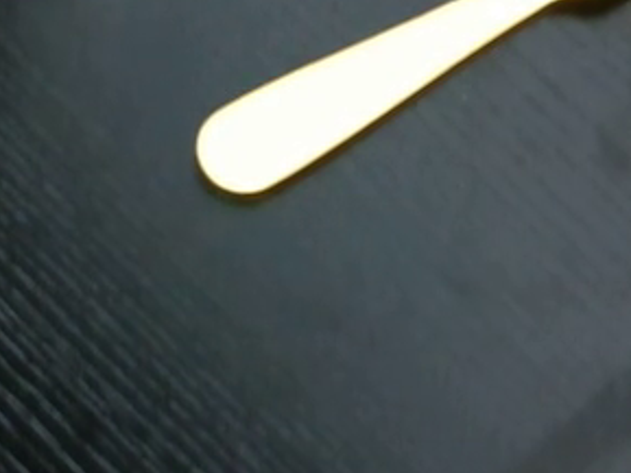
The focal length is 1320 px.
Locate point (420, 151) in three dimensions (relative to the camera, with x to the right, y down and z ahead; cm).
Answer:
(2.6, -2.1, 33.9)

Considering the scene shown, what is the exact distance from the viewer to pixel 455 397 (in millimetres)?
315

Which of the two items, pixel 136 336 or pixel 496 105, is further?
pixel 496 105

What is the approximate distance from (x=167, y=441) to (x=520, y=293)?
0.10 m

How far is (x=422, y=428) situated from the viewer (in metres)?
0.31

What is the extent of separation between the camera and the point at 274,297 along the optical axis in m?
0.32

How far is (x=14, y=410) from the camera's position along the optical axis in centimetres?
29.3

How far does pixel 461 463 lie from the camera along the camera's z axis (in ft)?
1.02

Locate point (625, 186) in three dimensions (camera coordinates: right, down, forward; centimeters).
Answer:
(7.8, -1.3, 34.7)

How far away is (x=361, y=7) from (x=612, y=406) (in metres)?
0.12

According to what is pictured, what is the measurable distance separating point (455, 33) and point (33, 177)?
0.385 feet

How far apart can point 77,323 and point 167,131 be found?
0.181 ft

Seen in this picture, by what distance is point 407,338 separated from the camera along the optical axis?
12.55 inches

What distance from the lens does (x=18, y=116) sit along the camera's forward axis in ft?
1.05

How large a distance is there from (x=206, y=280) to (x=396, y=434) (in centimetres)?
5.7

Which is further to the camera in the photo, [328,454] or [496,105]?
[496,105]

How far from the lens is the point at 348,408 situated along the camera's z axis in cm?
30.9

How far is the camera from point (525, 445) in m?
0.31

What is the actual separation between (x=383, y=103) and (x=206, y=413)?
94 millimetres

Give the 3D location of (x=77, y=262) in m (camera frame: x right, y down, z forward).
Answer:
(-0.056, 0.006, 0.309)

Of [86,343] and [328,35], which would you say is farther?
[328,35]
